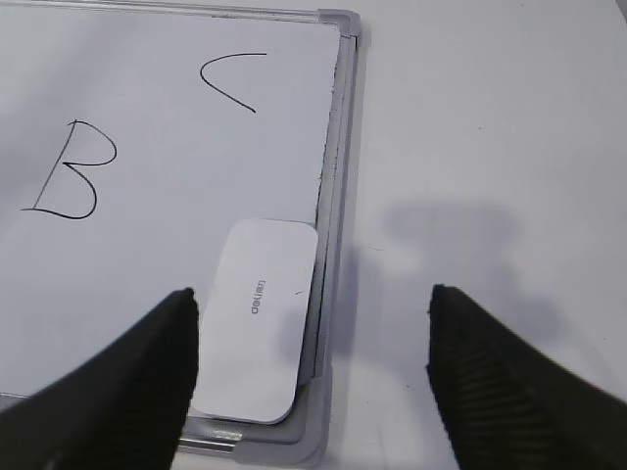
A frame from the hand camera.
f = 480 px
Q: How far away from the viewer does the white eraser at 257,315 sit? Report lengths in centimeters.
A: 28.5 centimeters
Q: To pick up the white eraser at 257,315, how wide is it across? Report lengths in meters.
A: 0.060 meters
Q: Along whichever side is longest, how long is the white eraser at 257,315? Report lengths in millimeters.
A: 132 millimeters
